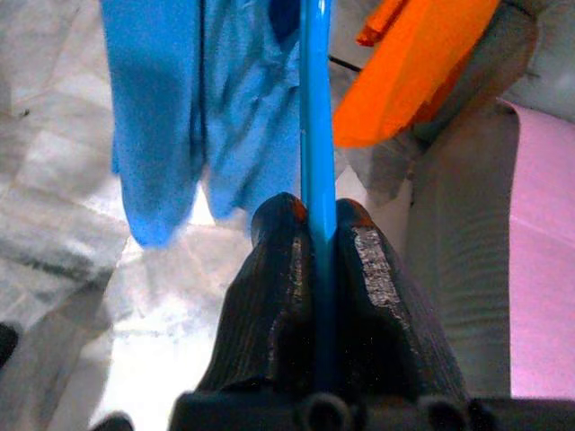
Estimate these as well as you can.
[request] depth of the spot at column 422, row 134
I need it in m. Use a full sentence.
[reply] In this image, the depth of the spot at column 422, row 134 is roughly 1.059 metres.
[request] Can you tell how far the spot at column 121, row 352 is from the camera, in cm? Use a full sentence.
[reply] The z-distance from the camera to the spot at column 121, row 352 is 66.8 centimetres.
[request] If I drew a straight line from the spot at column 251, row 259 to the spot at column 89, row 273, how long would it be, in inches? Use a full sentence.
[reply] The distance separating the spot at column 251, row 259 and the spot at column 89, row 273 is roughly 29.7 inches.
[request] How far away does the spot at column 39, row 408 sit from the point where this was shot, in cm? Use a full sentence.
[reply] From where the picture was taken, the spot at column 39, row 408 is about 59.1 centimetres away.
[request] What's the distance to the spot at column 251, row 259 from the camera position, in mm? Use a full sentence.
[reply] The z-distance from the camera to the spot at column 251, row 259 is 70 millimetres.
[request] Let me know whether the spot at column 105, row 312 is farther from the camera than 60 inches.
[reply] no
